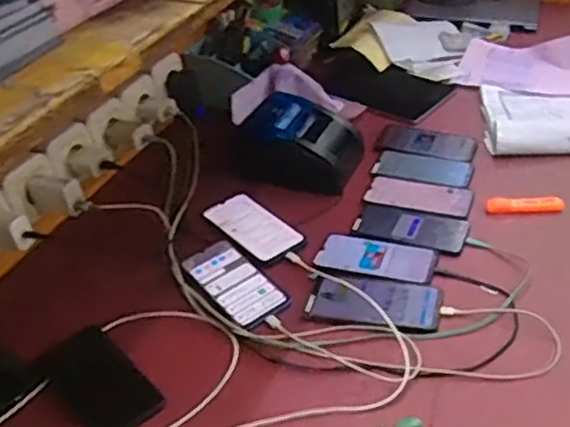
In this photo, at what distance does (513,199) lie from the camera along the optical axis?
3.282ft

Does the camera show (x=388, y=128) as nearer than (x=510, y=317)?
No

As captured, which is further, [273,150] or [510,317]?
[273,150]

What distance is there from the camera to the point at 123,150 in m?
1.052

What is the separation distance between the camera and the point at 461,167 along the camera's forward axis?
42.92 inches

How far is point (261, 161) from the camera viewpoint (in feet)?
3.669

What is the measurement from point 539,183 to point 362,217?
0.988ft

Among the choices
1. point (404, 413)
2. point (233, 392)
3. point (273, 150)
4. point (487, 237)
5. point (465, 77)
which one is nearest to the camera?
point (404, 413)

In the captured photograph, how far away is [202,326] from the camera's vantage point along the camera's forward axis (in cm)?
85.2

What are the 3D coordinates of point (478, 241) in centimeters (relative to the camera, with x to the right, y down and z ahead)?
(28.0, 4.0, 92.7)

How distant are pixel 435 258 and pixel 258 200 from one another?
30.0 centimetres

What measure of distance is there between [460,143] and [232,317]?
541mm

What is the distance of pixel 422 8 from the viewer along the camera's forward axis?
163.6 cm

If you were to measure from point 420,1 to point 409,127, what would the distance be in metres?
0.593

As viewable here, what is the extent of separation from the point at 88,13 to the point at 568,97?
99.1 centimetres

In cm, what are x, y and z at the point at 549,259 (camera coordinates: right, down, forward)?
(36.9, 6.4, 87.6)

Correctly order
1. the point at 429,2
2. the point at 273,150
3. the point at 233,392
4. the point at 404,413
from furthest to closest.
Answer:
1. the point at 429,2
2. the point at 273,150
3. the point at 233,392
4. the point at 404,413

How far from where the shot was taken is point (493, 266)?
2.921ft

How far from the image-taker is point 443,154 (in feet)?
3.720

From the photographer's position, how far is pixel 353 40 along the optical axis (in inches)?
56.37

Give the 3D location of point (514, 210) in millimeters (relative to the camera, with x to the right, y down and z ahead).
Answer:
(357, -4, 988)

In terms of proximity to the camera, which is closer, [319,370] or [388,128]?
[319,370]

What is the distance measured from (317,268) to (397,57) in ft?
2.203
